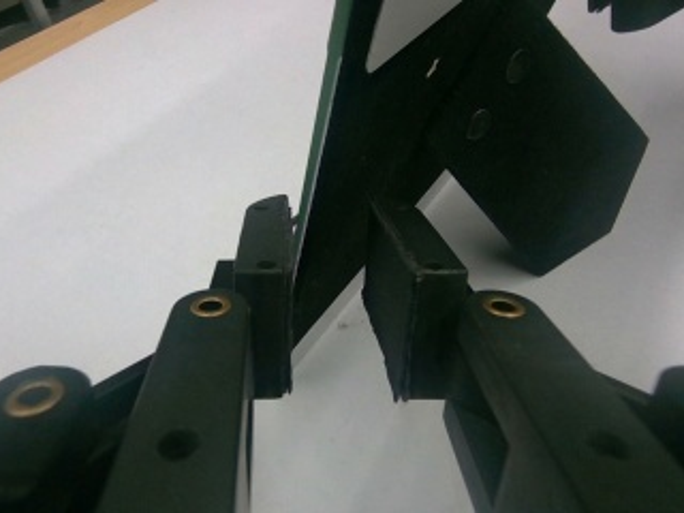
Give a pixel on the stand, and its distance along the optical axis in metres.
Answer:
(539, 150), 0.164 metres

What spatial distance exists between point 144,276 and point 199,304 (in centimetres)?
13.8

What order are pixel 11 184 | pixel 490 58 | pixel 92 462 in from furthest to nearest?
pixel 11 184 > pixel 490 58 > pixel 92 462

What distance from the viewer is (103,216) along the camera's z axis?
0.723ft

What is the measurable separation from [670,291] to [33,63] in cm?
44.2

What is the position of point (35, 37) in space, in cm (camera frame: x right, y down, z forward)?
(-26.8, -19.2, 37.9)

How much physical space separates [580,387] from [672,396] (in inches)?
0.54

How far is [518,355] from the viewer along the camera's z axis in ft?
0.22

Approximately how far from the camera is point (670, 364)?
0.18m

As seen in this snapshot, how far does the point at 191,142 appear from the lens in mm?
260

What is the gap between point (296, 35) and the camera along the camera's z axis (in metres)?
0.35

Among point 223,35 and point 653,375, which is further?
point 223,35

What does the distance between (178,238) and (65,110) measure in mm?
147

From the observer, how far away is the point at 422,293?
0.08 metres

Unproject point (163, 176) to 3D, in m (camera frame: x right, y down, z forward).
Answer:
(-0.096, -0.043, 0.241)

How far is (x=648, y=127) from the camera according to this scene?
0.899ft

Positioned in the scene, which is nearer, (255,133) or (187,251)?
(187,251)

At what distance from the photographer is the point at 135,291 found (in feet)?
0.63
